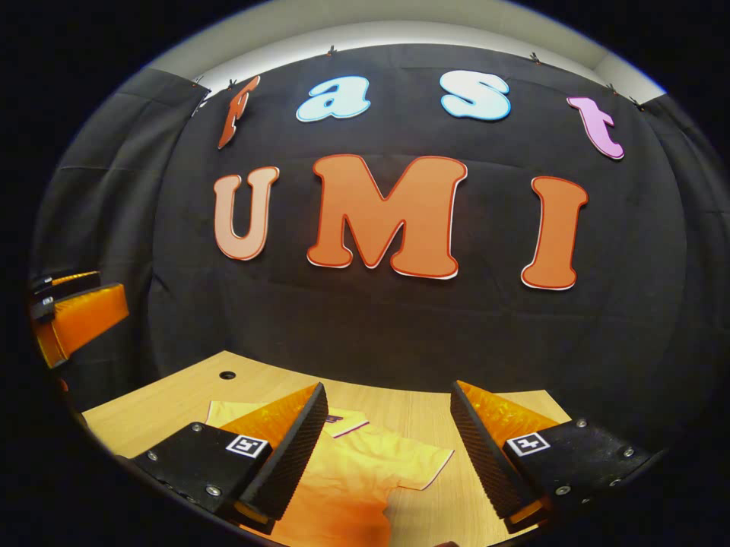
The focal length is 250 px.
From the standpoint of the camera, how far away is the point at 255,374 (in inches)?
22.89

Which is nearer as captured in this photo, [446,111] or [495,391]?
[446,111]

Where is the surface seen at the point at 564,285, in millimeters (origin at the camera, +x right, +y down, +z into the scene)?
(462, 28, 430)

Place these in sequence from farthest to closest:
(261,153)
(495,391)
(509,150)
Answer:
(261,153) > (495,391) > (509,150)

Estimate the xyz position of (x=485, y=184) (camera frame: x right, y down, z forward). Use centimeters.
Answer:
(25.8, -22.3, 45.5)

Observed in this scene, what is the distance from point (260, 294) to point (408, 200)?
0.48 metres

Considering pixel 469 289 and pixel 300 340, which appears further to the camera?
pixel 300 340

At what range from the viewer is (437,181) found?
477 mm

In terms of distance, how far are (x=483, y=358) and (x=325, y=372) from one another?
42.5 cm

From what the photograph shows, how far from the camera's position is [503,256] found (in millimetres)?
462

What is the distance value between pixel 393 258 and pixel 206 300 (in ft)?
2.00

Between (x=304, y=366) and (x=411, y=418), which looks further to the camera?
(x=304, y=366)

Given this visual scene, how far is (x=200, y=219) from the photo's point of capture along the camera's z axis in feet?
2.13

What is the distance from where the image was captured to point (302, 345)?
24.79 inches

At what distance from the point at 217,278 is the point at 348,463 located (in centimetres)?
68.0

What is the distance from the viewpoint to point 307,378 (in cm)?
60.7

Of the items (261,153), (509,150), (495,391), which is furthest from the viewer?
(261,153)

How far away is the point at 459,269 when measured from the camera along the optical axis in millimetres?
491

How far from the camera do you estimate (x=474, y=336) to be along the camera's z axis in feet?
1.67

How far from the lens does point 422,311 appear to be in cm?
52.9

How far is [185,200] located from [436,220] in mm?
782

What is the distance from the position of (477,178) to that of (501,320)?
37.1cm

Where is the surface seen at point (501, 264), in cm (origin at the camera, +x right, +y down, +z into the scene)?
(29.2, -2.5, 46.6)
